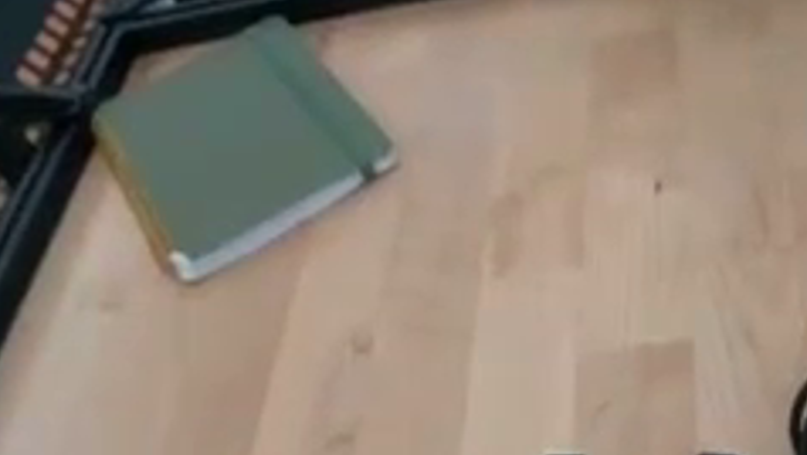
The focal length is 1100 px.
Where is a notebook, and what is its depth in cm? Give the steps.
Pixel: (242, 140)
Edges: (133, 202), (345, 89)
Size in pixels = √((345 - 133)² + (202 - 89)²) = 240 px
Actual size ≈ 13.0 cm
Distance from the camera = focal length × actual size / size in pixels = 1100 × 13.0 / 240 = 59.6 cm
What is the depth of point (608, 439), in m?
0.43
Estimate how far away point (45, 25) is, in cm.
252.2
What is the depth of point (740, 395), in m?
0.43
